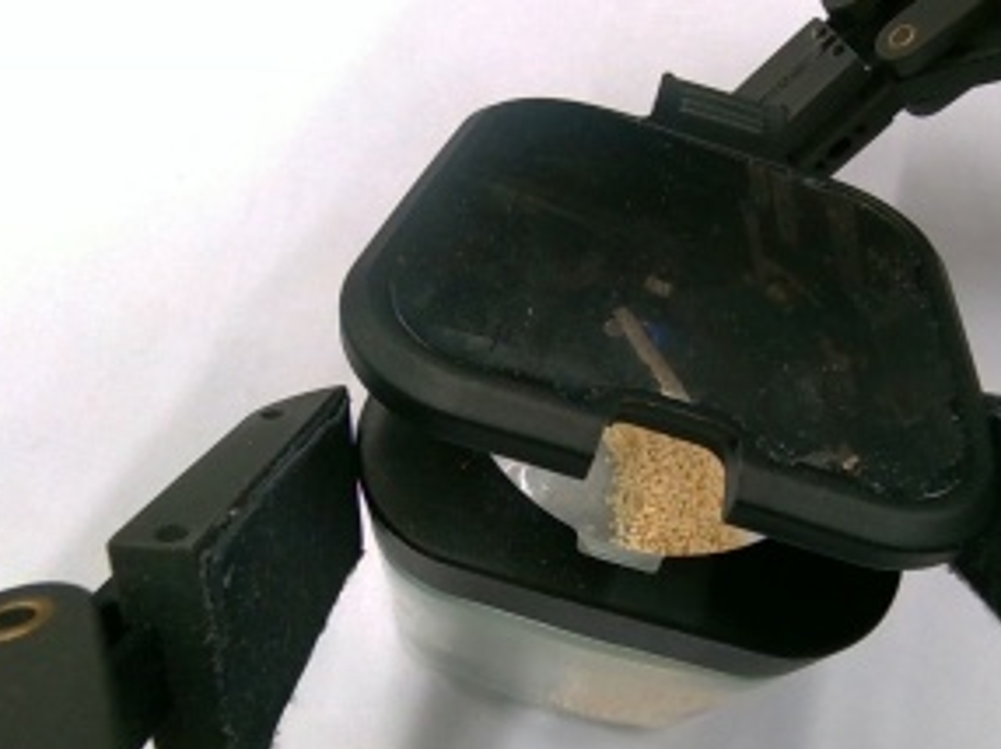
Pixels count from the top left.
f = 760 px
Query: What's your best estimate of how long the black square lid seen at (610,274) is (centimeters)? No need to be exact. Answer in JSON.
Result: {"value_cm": 7}
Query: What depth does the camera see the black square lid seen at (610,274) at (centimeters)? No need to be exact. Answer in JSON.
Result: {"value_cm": 8}
